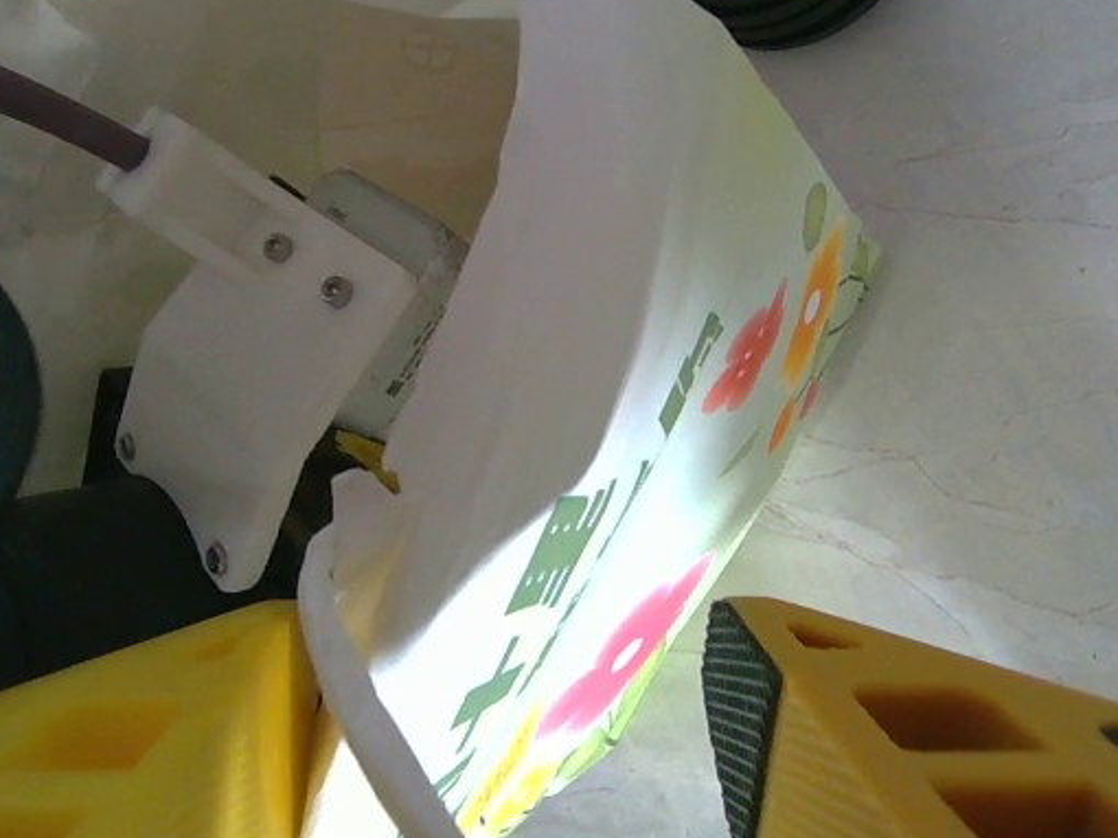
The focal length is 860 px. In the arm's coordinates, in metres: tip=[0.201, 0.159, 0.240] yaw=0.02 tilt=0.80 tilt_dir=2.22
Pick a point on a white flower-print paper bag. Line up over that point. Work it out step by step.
White flower-print paper bag: at (641, 231)
Spot straight below the gripper: (870, 515)
Error right in the picture: about 0.016 m (measured in the arm's xy plane; from this camera angle, the point appears left of the landing spot)
Error up in the picture: about 0.045 m
Picture right, in the arm's axes = (cos(yaw), sin(yaw)) = (cos(0.02), sin(0.02)) = (1.000, 0.020)
Picture up, in the arm's axes = (-sin(yaw), cos(yaw)) = (-0.020, 1.000)
Move = error right * picture right + error up * picture up = 0.016 * (1.000, 0.020) + 0.045 * (-0.020, 1.000) = (0.015, 0.045) m
New position = tip + move = (0.201, 0.159) + (0.015, 0.045) = (0.216, 0.204) m
Distance to move = sqrt(0.015^2 + 0.045^2) = 0.047 m
Lined up before moving (within 0.02 m)? 0.047 >= 0.02, so no
